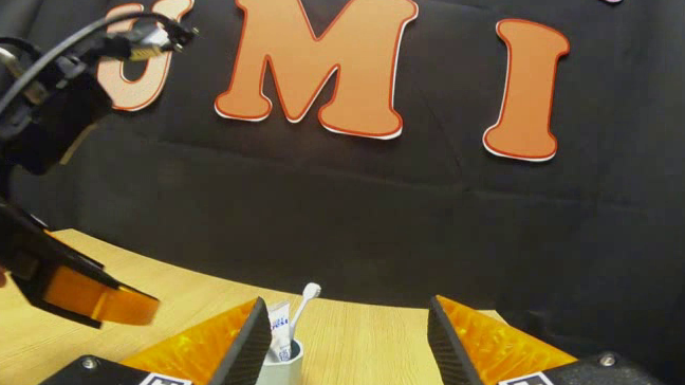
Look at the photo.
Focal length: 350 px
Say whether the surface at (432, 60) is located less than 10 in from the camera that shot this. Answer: Nope.
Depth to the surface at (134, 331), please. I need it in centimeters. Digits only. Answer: 41.6
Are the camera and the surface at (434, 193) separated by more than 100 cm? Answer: Nope.
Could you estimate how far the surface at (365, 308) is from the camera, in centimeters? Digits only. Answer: 65.4
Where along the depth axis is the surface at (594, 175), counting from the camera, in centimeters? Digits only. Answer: 52.9
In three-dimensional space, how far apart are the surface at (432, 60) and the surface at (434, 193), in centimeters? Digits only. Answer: 26.5
